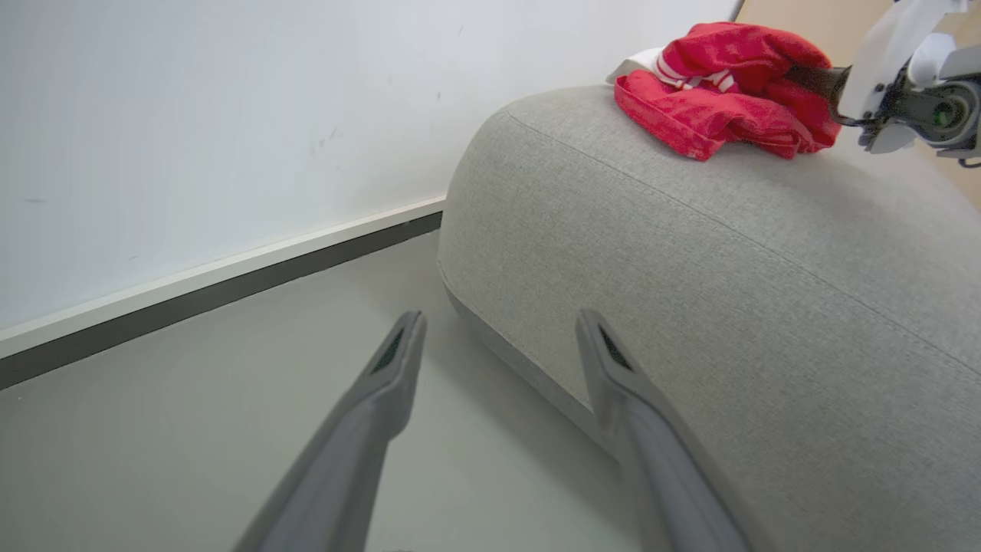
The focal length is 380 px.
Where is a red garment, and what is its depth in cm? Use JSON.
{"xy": [730, 100], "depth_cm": 29.6}
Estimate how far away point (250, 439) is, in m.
0.40
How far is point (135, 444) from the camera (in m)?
0.37
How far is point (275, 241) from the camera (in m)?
0.53
